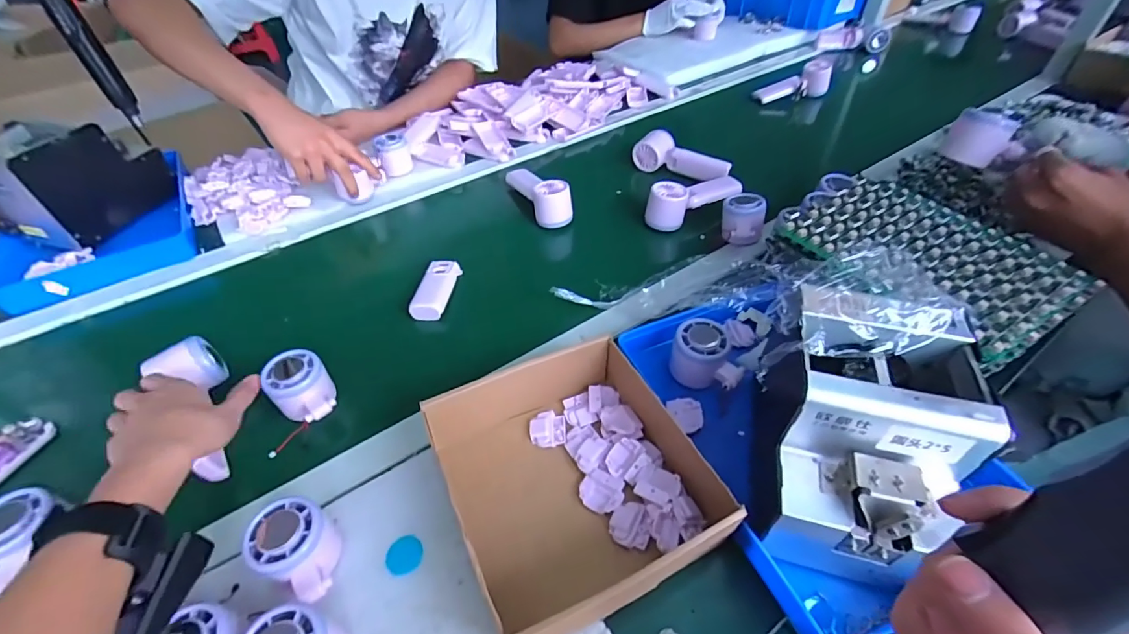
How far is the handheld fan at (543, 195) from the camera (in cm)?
75.9
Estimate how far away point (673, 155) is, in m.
0.787
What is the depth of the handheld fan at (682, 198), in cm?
71.6
